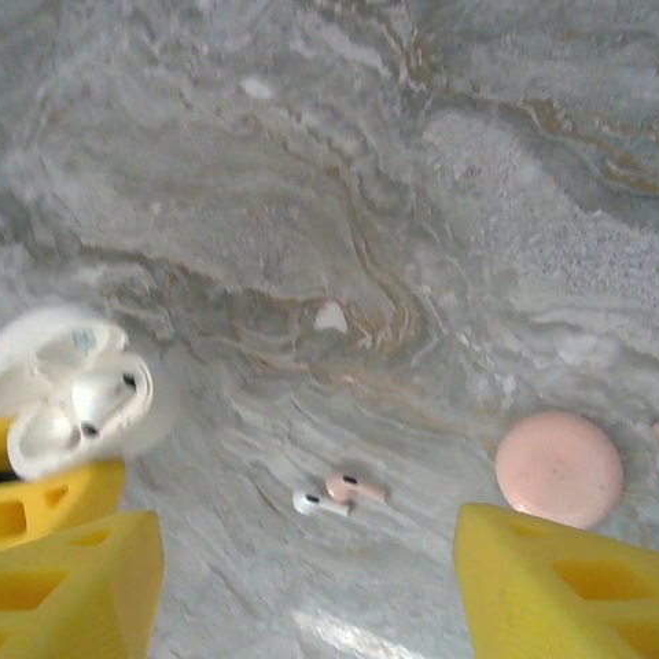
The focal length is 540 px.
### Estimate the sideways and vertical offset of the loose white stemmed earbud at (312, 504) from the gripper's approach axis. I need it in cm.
It's 0.5 cm to the right and 13.3 cm down.

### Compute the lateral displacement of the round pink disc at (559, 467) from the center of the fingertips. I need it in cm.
About 10.6 cm to the right, I think.

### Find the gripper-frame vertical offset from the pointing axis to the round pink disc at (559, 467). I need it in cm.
For the arm to point straight at the round pink disc at (559, 467), its up/down shift in the tool frame is 7.3 cm down.

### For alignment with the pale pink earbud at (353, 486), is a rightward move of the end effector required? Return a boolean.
True

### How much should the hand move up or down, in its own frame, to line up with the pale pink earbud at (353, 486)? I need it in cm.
In gripper coordinates, the vertical correction needed to align with the pale pink earbud at (353, 486) is 11.8 cm down.

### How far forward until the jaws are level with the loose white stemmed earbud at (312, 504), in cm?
That'd be 14.9 cm.

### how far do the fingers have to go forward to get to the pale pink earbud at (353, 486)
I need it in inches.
Still 5.7 in.

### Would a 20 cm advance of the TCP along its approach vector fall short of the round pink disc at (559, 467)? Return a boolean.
False

